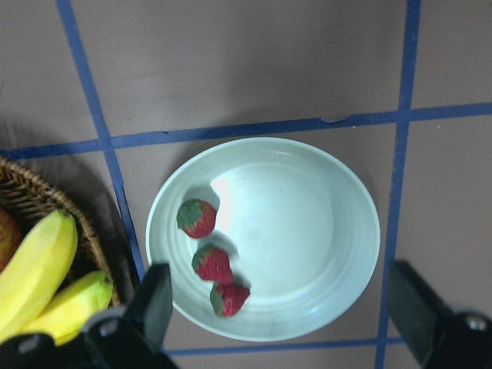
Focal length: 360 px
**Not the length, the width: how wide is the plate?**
194 millimeters

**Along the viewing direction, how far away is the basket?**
305 millimeters

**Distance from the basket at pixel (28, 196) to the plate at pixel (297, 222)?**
232 millimeters

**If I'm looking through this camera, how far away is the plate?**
313 millimeters

